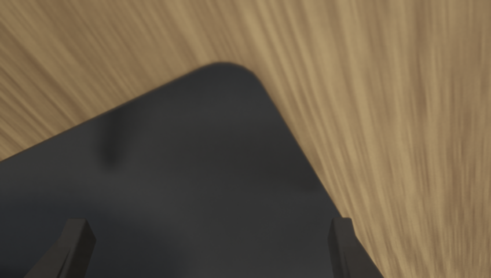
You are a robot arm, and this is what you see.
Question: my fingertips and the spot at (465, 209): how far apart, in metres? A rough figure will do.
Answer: The fingertips are 0.09 meters from the spot at (465, 209).

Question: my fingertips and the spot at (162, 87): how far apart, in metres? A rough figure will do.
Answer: The fingertips are 0.05 meters from the spot at (162, 87).

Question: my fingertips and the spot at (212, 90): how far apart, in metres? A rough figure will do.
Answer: The fingertips are 0.04 meters from the spot at (212, 90).

